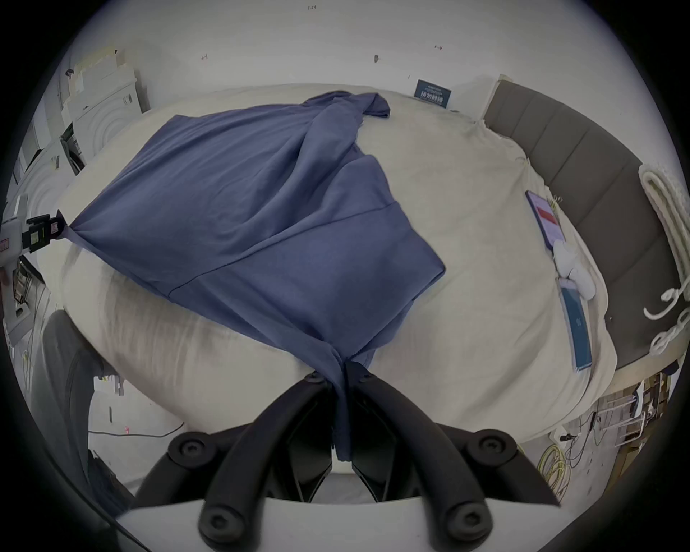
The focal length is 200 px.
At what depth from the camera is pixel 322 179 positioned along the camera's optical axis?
224 millimetres

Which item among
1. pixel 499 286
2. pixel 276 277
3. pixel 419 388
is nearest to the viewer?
pixel 419 388

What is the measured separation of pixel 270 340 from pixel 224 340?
0.043 metres

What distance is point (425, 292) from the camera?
0.175m

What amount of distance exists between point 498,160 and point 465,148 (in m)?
0.109

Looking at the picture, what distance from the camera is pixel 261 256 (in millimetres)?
172

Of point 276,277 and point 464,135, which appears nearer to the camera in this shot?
point 276,277

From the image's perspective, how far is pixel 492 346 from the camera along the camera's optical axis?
15.4 centimetres

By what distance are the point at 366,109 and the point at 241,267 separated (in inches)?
17.58

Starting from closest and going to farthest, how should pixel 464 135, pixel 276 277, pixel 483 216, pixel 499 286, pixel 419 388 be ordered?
pixel 419 388, pixel 276 277, pixel 499 286, pixel 483 216, pixel 464 135

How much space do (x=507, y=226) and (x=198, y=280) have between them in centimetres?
39.5

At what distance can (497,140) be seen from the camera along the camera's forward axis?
0.464 m

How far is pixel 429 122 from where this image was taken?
0.424 metres

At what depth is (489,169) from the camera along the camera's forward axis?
322 mm

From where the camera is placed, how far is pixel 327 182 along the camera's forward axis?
8.83 inches

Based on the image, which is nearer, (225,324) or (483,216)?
(225,324)

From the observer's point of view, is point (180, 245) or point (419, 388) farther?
point (180, 245)

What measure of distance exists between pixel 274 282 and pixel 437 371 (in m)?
0.152

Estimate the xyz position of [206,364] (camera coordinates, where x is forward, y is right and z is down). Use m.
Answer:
(0.133, -0.115, 0.072)

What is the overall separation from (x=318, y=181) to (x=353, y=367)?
0.663 ft

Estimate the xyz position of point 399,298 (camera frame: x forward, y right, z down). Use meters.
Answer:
(0.163, 0.044, 0.018)

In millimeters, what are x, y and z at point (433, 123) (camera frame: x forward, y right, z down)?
(427, 244, -423)

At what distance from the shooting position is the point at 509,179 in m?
0.318
